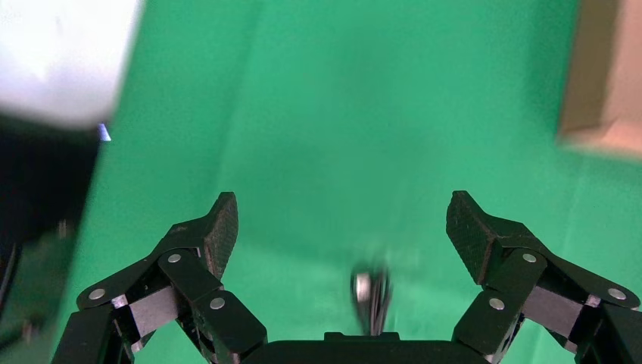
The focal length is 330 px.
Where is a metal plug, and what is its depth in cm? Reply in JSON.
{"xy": [372, 291], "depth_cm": 30.4}
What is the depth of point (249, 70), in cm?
28.1
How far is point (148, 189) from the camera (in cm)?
27.3
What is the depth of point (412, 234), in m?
0.309
